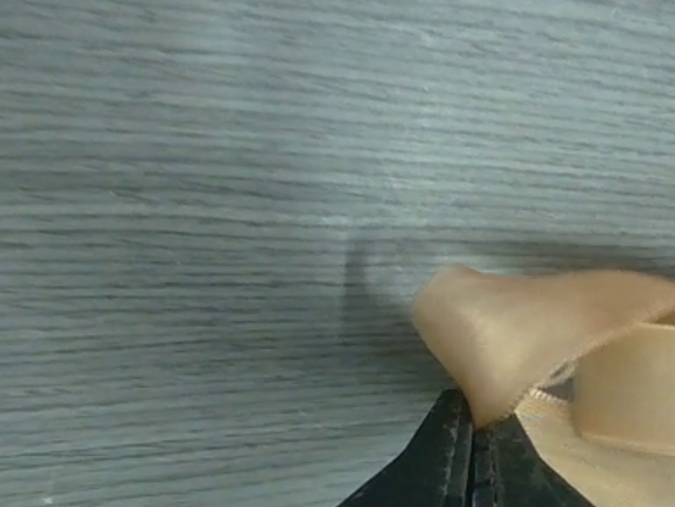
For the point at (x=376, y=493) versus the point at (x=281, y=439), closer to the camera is the point at (x=376, y=493).
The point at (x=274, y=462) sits 0.143m from the camera.
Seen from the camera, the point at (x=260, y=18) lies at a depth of 0.123m.
